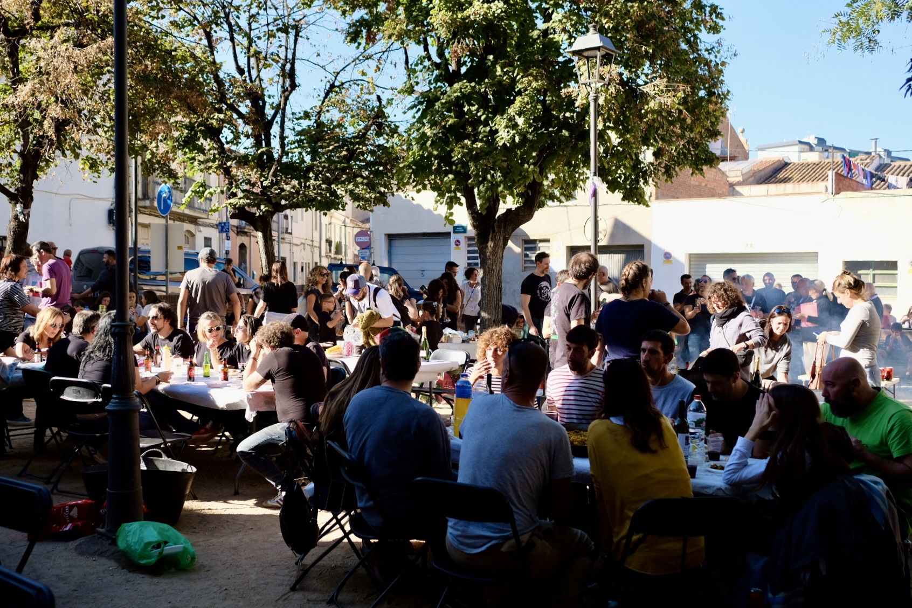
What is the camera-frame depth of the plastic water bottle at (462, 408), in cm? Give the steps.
Edge pixels: (463, 373), (458, 436)
Physical size across the view ≈ 39.8 cm
Size in pixels = sqrt((463 - 458)^2 + (436 - 373)^2) = 63 px
Focal length ≈ 840 px
Depth = focal length * physical size / size in pixels = 840 * 39.8 / 63 = 530.7 cm
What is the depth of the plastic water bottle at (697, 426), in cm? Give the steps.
Edge pixels: (696, 395), (696, 467)
Physical size across the view ≈ 40.9 cm
Size in pixels = 467 - 395 = 72 px
Depth = focal length * physical size / size in pixels = 840 * 40.9 / 72 = 477.2 cm
